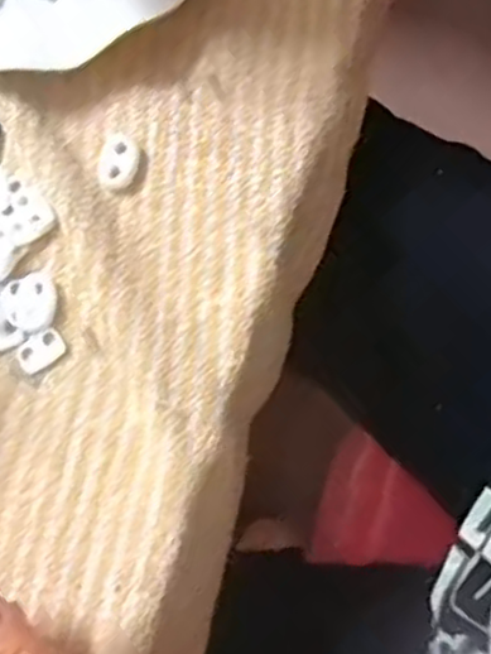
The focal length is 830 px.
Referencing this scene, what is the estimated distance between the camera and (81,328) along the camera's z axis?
0.325m

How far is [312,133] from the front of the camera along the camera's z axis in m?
0.332

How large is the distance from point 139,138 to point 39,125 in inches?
1.61

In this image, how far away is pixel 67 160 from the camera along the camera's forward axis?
1.069 ft

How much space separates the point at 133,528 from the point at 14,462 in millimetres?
51

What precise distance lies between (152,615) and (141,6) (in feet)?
0.756

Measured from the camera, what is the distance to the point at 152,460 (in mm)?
320

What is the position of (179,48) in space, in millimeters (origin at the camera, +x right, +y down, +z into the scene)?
(-27, -116, 336)

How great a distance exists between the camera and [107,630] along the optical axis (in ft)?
1.027

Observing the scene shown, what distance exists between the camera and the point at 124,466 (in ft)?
1.053

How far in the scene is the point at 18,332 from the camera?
0.324 metres

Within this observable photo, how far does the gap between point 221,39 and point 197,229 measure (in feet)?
0.270

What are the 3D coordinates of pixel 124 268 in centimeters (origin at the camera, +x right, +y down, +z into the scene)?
(-4.7, -2.3, 32.2)

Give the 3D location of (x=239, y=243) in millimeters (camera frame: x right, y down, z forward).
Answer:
(-3, -33, 327)

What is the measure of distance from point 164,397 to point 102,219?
0.242ft

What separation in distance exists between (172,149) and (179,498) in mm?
136

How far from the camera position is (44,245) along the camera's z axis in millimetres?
329

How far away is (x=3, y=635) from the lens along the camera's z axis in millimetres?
254
